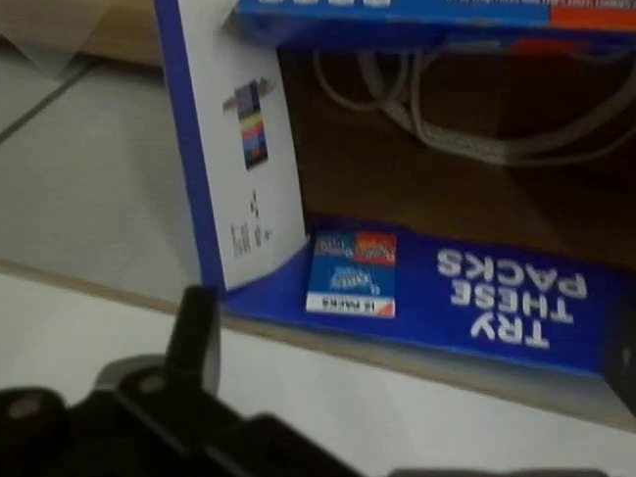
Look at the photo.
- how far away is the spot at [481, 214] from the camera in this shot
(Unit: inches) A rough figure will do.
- 18 in
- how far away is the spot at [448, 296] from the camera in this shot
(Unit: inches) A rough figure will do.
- 15 in
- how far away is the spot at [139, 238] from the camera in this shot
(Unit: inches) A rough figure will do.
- 16 in
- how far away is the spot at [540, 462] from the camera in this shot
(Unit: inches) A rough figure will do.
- 13 in
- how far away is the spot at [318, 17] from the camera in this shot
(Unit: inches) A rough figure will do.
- 10 in
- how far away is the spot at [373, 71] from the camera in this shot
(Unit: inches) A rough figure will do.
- 20 in
